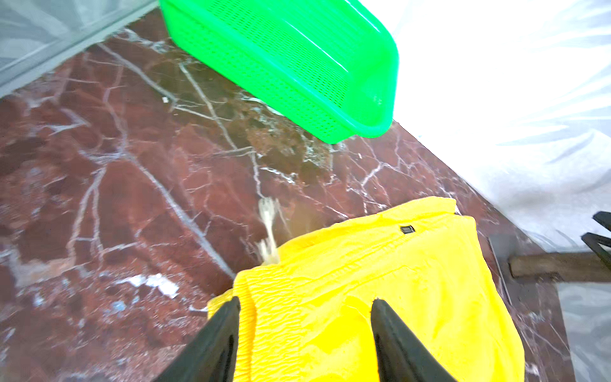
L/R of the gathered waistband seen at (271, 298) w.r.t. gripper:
left
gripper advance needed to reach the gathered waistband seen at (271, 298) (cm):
7
